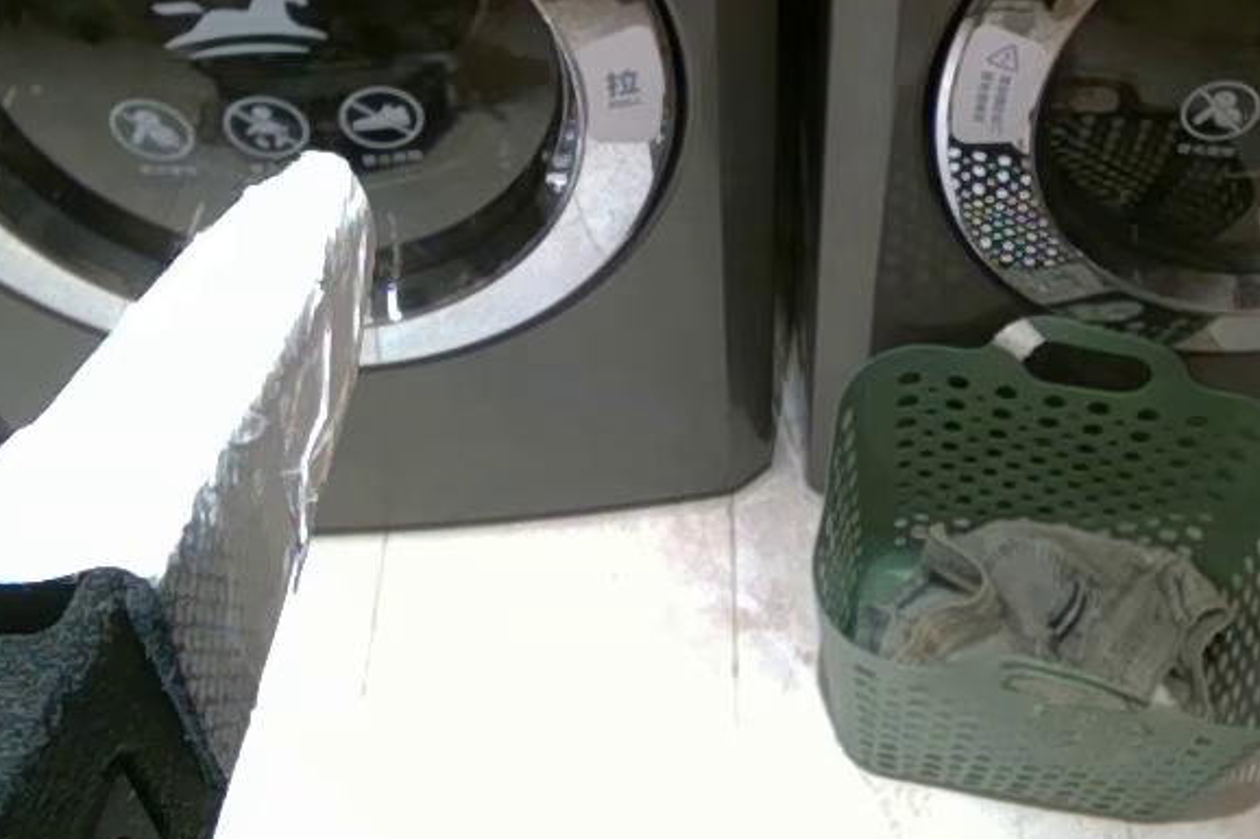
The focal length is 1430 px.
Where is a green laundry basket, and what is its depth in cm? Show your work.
Location: (1162, 463)
Edge pixels: (1045, 804), (1121, 337)
Span in the image = sqrt((1121 - 1045)^2 + (804 - 337)^2) = 473 px
Physical span: about 39.3 cm
Distance = focal length * physical span / span in the image = 1430 * 39.3 / 473 = 118.8 cm
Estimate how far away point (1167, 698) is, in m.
1.246
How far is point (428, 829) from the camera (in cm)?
120.3
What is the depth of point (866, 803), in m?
1.219
